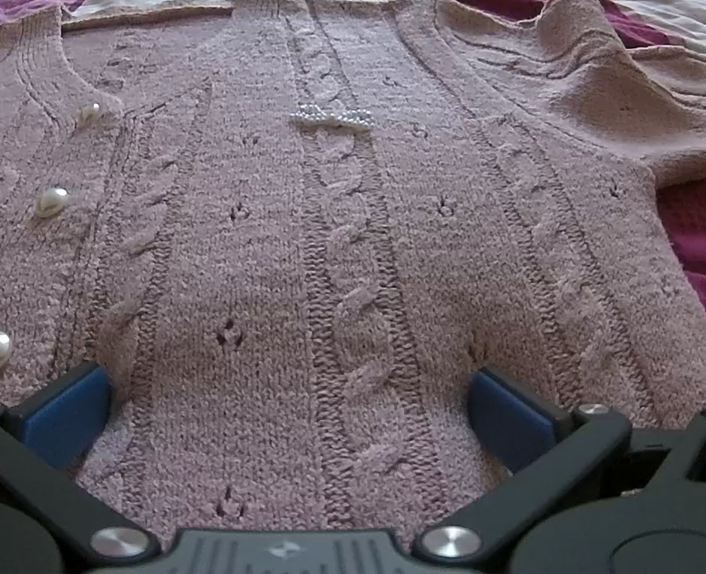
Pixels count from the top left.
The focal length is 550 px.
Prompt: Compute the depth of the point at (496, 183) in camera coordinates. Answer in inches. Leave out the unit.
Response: 7.9

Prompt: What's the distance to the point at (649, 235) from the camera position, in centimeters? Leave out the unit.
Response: 17.8

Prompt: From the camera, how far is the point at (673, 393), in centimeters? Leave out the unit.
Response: 13.7

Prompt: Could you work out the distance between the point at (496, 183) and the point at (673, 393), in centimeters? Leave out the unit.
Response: 10.0

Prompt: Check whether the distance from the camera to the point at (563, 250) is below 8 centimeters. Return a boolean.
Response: false

